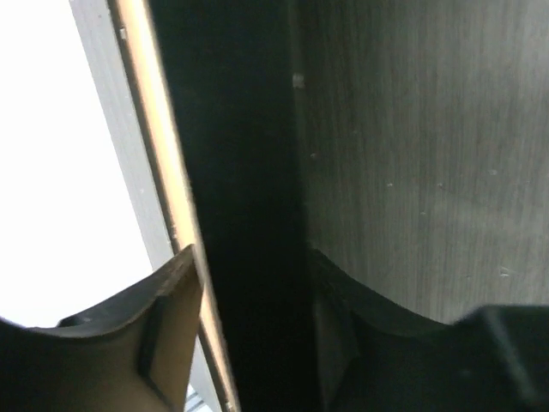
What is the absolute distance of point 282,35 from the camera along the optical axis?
0.267ft

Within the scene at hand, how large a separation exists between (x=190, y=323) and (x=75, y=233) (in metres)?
0.502

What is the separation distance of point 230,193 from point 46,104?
1.656 ft

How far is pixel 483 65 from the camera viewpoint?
0.134 m

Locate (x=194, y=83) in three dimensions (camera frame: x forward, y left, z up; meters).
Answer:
(0.082, 0.018, 0.027)

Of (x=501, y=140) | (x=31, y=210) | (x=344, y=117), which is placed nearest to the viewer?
(x=501, y=140)

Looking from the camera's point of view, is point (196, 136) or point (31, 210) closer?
point (196, 136)

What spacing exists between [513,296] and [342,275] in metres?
0.094

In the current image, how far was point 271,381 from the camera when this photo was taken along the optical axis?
11.3cm

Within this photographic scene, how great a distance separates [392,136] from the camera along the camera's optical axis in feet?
0.563

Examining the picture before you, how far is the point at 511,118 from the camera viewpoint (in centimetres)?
13.4

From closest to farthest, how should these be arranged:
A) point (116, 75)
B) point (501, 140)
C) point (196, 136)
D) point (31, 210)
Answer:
point (196, 136)
point (501, 140)
point (116, 75)
point (31, 210)

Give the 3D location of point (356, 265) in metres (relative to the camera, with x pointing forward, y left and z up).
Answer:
(0.221, -0.048, -0.035)

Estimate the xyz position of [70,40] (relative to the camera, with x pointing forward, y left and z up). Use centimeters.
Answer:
(47.7, 27.1, 21.9)

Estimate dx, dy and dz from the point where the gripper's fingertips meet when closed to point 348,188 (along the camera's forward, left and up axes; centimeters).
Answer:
(5.5, -4.9, 2.8)

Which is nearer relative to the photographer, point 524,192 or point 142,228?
point 524,192

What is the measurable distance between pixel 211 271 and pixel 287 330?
0.097 ft

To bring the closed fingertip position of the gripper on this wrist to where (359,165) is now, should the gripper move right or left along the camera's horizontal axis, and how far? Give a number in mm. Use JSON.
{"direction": "right", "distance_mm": 52}

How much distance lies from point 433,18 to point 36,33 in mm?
501

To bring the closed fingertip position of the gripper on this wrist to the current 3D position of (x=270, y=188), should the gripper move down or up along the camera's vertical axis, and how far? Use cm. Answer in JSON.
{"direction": "up", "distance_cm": 2.3}

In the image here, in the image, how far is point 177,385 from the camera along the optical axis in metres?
0.105

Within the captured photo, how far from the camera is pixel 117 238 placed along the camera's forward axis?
1.924ft

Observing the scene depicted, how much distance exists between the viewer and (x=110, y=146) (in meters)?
0.542

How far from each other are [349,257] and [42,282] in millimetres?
506

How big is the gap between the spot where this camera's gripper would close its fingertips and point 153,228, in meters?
0.397

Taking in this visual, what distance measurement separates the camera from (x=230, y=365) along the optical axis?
0.108m
